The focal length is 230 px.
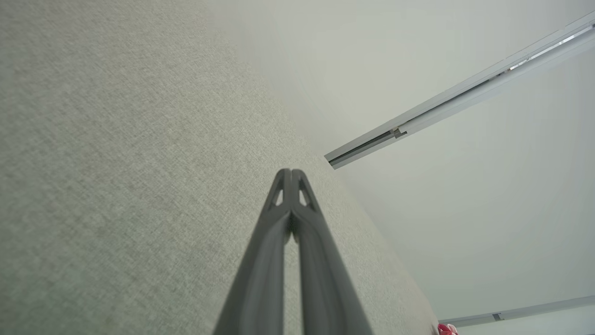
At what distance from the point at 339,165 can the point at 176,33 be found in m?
0.639

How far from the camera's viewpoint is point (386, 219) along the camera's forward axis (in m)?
0.866

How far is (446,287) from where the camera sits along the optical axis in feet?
3.170

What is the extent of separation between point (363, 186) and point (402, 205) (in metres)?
0.160

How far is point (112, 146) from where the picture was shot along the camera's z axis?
14.1 cm

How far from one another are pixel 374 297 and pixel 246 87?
13.52 inches

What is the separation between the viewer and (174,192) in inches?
6.24

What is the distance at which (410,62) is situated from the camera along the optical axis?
58.7 cm

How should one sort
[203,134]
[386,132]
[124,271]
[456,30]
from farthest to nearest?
[386,132]
[456,30]
[203,134]
[124,271]

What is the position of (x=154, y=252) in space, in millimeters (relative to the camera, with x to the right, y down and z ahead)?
(-85, 55, 133)

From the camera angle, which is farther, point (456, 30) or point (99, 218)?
point (456, 30)

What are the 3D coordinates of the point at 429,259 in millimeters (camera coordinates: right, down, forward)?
(534, 409, 912)

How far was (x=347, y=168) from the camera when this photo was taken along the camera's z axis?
79.8cm

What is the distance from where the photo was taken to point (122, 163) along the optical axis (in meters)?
0.141

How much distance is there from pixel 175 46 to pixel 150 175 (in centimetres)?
15.8

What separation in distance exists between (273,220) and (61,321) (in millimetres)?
111

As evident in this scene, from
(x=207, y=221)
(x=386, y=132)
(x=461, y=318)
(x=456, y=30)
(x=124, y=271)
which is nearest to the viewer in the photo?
(x=124, y=271)

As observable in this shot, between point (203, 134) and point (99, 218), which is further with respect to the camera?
point (203, 134)

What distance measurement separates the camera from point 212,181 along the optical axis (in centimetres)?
18.8

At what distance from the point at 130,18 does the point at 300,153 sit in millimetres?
249

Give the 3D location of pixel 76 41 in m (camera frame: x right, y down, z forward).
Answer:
(-0.156, -0.083, 0.152)

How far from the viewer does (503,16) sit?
0.497 meters

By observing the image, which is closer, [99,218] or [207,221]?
[99,218]
